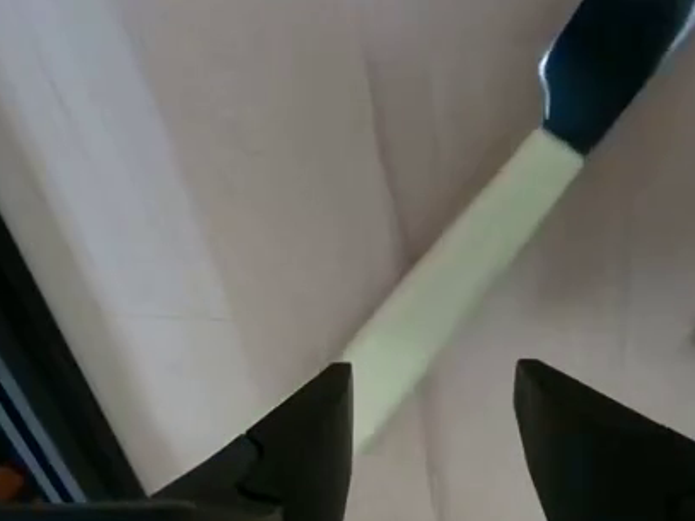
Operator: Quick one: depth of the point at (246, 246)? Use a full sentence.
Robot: The camera sees the point at (246, 246) at a depth of 124 mm.
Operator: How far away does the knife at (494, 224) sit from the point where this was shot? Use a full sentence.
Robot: From the viewpoint of this photo, the knife at (494, 224) is 103 mm away.
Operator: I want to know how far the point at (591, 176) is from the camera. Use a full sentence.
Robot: The camera is separated from the point at (591, 176) by 93 mm.
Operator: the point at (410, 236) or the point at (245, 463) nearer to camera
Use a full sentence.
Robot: Of the point at (410, 236) and the point at (245, 463), the shallower in depth is the point at (245, 463).
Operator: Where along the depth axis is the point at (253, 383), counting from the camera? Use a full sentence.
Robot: The point at (253, 383) has a depth from the camera of 146 mm.
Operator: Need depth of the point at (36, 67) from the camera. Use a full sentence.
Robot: Seen from the camera, the point at (36, 67) lies at a depth of 118 mm.
